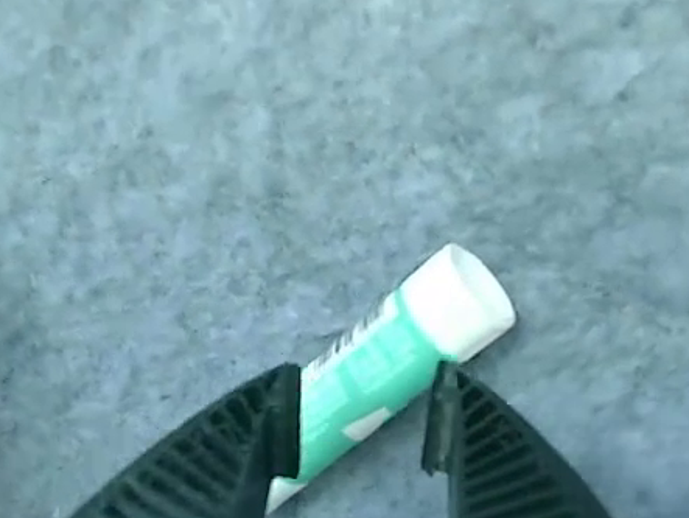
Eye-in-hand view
The range from the camera to the glue stick at pixel (403, 349) is 14.1 cm.
The distance from the camera to pixel (272, 75) comes out to 15.9 cm.
The Euclidean distance from pixel (486, 436) to pixel (272, 75) measures 9.3 cm.
The depth of pixel (618, 25) is 13.0 cm.
distance from pixel (146, 226) to the glue stick at pixel (403, 349) is roughly 7.9 cm
